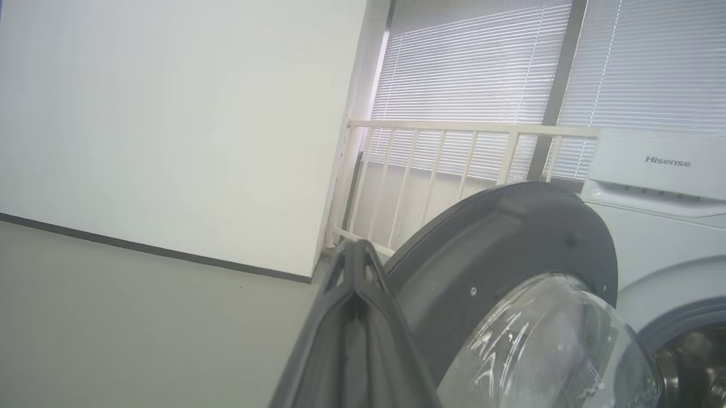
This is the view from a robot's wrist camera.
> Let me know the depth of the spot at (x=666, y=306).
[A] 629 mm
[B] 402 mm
B
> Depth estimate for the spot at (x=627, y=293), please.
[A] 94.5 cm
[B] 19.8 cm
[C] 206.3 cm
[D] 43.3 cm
D
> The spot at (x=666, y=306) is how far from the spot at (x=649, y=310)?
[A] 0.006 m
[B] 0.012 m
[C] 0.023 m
C
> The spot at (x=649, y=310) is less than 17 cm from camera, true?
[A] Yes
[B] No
B
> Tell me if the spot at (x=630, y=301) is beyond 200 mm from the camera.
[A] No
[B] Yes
B
